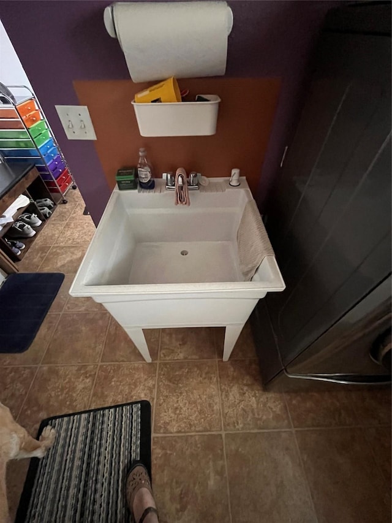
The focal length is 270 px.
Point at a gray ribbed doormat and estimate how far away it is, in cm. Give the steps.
Position in the image: (87, 466)
Edges: (31, 522), (149, 403)
Apparent size = √((149 - 31)² + (522 - 403)²) = 168 px
Actual size ≈ 61.2 cm
Distance = focal length × actual size / apparent size = 270 × 61.2 / 168 = 98.4 cm
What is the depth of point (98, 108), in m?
0.878
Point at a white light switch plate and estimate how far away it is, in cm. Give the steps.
Position in the image: (76, 122)
Edges: (60, 105), (92, 139)
Apparent size = √((92 - 60)² + (139 - 105)²) = 47 px
Actual size ≈ 15.5 cm
Distance = focal length × actual size / apparent size = 270 × 15.5 / 47 = 89.0 cm
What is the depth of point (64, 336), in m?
1.322
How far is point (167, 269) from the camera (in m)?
1.127
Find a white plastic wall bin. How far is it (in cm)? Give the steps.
Position in the image: (178, 118)
Edges: (136, 119), (217, 115)
Apparent size = √((217 - 136)² + (119 - 115)²) = 81 px
Actual size ≈ 24.9 cm
Distance = focal length × actual size / apparent size = 270 × 24.9 / 81 = 83.0 cm
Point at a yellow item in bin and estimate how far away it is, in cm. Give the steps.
Position in the image: (160, 92)
Edges: (135, 99), (179, 89)
Apparent size = √((179 - 135)² + (99 - 89)²) = 45 px
Actual size ≈ 13.1 cm
Distance = focal length × actual size / apparent size = 270 × 13.1 / 45 = 78.6 cm
